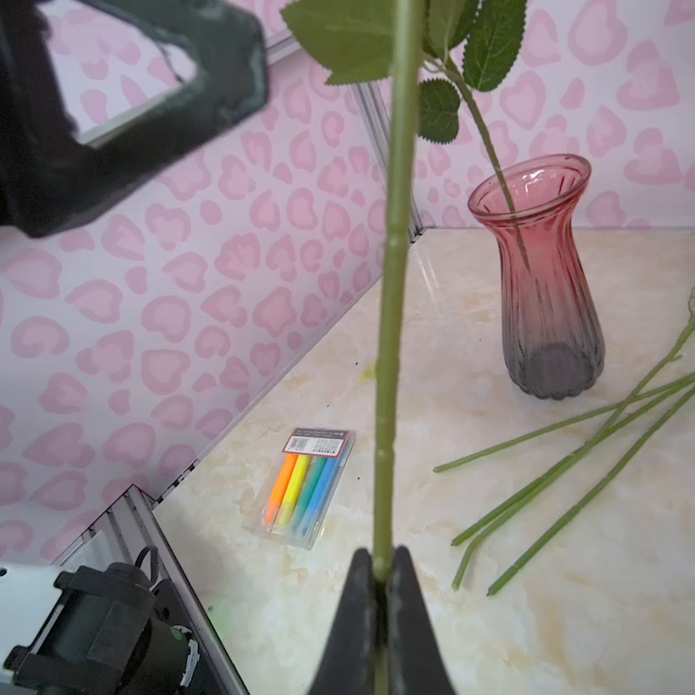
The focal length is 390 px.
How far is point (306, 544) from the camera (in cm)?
42.1
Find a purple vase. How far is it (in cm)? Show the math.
Location: (552, 326)
Edge pixels: (527, 161), (545, 397)
Span in pixels = √((545 − 527)² + (397 − 161)²) = 237 px
Real span ≈ 22.4 cm
Depth = focal length × real span ÷ span in pixels = 390 × 22.4 ÷ 237 = 36.9 cm
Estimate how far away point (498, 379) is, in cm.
47.9
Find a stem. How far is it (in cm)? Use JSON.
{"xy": [575, 510], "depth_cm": 33.9}
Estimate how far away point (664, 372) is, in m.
0.401
